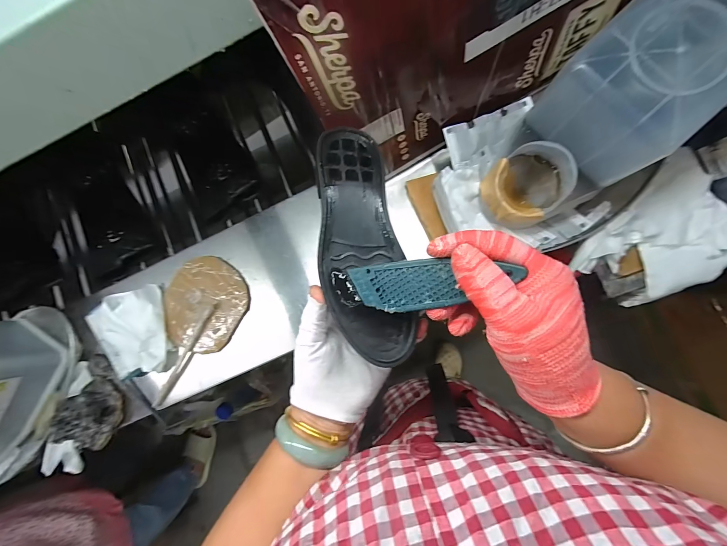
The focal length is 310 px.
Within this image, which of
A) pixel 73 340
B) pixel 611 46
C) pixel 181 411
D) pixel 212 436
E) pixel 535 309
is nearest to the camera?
pixel 535 309

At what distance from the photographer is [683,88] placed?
0.287m

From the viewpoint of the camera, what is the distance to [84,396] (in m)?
0.520

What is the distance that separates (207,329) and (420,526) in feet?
1.469

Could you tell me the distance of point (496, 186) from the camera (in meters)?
0.397

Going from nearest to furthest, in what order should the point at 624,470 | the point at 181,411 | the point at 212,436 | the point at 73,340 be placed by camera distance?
the point at 624,470 < the point at 73,340 < the point at 181,411 < the point at 212,436

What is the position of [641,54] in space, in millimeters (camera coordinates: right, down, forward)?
(259, -203, 291)

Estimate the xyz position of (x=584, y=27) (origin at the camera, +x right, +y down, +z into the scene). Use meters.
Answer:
(0.270, -0.300, 0.382)

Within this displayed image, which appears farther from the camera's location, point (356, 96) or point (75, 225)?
point (75, 225)

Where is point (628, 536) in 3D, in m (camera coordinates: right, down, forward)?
(0.136, 0.135, 0.161)

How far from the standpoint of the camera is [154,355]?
0.515m

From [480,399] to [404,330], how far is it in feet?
0.651

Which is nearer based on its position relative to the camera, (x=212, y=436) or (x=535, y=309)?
(x=535, y=309)

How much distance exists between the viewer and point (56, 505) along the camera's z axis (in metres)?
0.851

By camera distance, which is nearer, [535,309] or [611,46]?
[535,309]

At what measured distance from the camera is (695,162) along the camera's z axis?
41.4 cm

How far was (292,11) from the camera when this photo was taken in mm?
248

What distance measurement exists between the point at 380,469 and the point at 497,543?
8.2 cm

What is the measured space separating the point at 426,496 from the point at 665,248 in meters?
0.464

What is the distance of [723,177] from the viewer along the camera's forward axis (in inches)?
15.46

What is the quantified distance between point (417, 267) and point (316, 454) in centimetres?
17.9

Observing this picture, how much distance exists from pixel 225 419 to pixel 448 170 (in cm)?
81.9

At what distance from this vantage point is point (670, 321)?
2.783 feet
